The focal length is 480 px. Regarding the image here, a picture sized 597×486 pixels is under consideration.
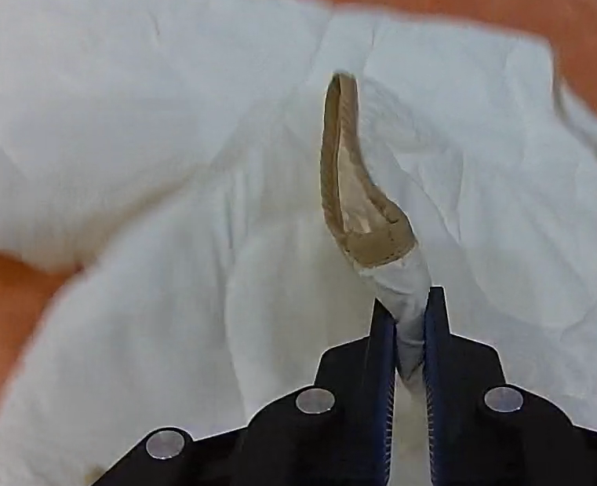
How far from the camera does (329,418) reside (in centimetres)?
7.5

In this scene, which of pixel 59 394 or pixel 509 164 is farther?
pixel 509 164

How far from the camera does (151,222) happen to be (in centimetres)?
17.0

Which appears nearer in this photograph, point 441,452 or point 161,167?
point 441,452

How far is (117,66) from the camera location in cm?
21.1

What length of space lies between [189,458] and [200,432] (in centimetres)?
7.8

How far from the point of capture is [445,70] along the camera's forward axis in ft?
0.86

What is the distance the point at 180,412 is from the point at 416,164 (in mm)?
148

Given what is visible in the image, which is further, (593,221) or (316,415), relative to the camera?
(593,221)

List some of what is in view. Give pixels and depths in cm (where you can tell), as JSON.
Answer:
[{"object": "tan-trimmed cuff", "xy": [361, 208]}, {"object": "large cream quilted jacket", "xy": [98, 98], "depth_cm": 19.4}]

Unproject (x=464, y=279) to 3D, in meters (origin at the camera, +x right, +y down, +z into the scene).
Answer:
(0.068, 0.016, 0.194)

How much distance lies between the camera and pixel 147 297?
6.23 inches

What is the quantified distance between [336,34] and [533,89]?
134 mm

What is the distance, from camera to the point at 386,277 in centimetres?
11.3

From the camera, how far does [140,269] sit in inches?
6.34

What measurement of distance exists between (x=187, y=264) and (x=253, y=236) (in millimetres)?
27

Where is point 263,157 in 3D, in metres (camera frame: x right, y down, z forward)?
(-0.014, -0.034, 0.194)

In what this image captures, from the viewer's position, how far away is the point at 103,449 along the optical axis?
0.14m
